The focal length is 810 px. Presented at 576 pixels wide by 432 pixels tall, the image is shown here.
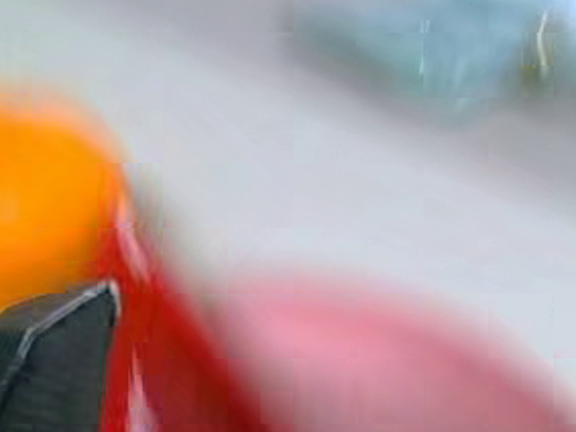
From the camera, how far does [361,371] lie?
0.266m

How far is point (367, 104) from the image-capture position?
452mm

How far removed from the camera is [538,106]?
45.6 centimetres

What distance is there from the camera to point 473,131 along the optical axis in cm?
43.3

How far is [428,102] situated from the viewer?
0.454 meters

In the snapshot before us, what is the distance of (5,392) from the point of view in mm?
68

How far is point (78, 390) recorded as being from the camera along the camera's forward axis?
0.279 ft

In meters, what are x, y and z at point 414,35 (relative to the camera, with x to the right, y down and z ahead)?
(0.079, -0.112, 0.511)

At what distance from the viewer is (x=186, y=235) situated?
0.346 metres

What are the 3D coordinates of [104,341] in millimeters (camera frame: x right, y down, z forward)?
(-22, 15, 97)

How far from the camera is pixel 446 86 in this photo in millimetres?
445
